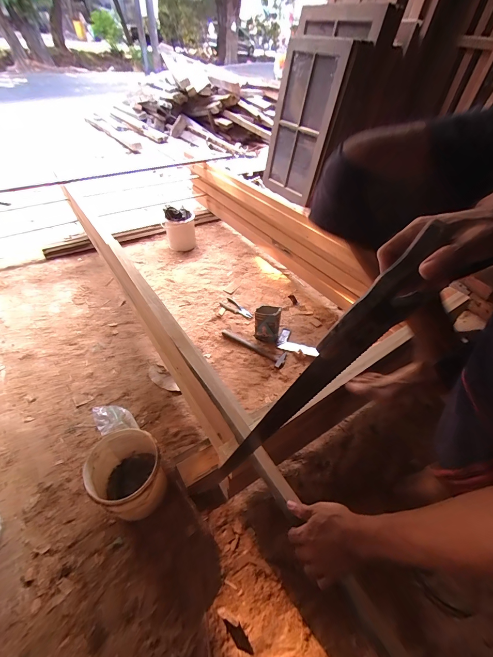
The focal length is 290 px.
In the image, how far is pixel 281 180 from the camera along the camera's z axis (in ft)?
8.229

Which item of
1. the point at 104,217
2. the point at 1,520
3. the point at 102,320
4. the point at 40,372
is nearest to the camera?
the point at 1,520

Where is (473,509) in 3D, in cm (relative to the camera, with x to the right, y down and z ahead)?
(21.6, 17.2, 27.5)

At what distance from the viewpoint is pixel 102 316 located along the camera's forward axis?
131.6cm

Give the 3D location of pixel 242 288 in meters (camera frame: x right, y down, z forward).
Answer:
(-0.023, -0.211, 1.523)

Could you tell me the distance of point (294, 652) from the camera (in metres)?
0.634

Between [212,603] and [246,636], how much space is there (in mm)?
96

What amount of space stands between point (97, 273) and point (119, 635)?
1.413 m

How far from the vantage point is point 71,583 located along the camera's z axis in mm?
687

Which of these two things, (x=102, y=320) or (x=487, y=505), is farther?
(x=102, y=320)

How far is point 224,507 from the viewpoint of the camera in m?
0.814

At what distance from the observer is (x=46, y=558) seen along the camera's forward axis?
71.6cm

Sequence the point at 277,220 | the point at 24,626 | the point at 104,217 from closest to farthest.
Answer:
the point at 24,626
the point at 277,220
the point at 104,217

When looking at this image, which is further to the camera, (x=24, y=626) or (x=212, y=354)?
(x=212, y=354)

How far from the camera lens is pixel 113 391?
3.461 ft

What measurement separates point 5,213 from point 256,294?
1383mm

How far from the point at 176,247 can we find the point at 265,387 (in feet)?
3.479

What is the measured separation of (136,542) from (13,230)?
5.867ft

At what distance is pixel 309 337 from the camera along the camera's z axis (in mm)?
1294

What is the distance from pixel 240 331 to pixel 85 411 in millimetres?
666

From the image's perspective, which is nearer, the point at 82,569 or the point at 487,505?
the point at 487,505

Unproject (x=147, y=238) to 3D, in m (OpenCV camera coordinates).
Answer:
(-0.623, -0.568, 1.822)

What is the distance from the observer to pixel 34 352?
3.730 ft
